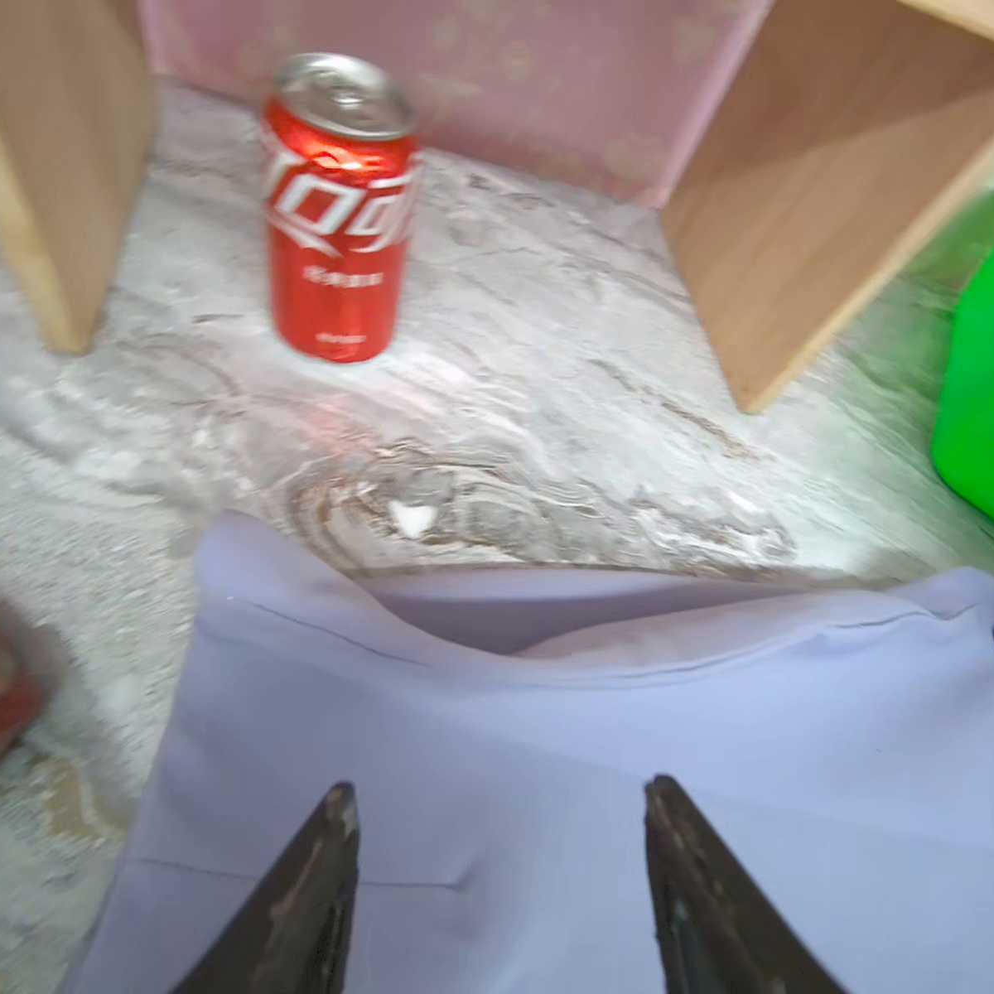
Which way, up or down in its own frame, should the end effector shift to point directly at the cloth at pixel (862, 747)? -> Down
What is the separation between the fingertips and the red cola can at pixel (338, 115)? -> 22.4cm
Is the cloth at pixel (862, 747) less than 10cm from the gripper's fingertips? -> Nope
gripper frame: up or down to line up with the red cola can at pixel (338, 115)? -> Up
